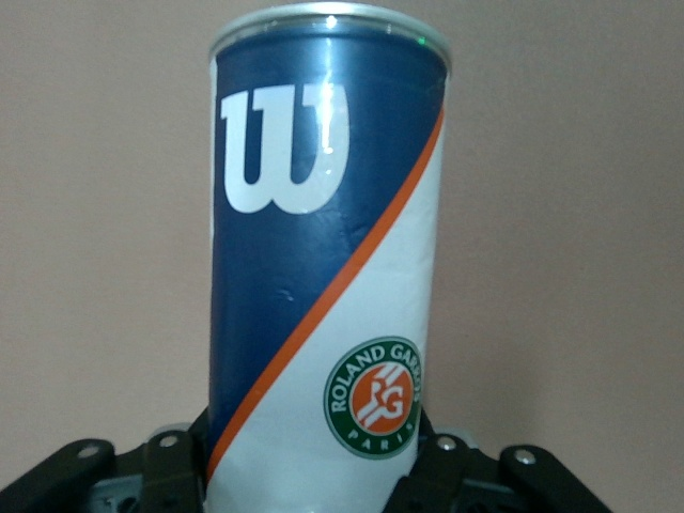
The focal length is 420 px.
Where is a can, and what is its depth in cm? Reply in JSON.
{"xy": [328, 90], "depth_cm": 9.2}
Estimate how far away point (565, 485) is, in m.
0.096
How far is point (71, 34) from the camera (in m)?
0.182
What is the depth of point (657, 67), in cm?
17.1
